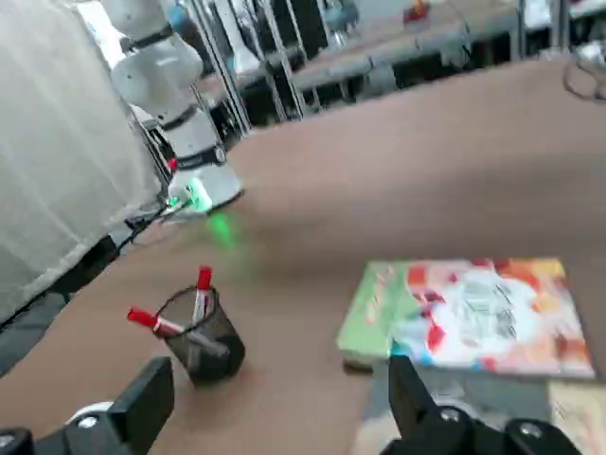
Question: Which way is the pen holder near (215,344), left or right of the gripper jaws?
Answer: Left.

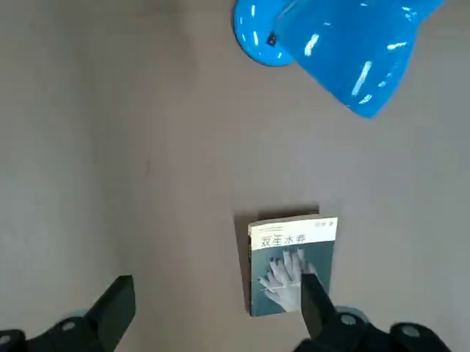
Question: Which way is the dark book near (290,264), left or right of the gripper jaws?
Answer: Right.

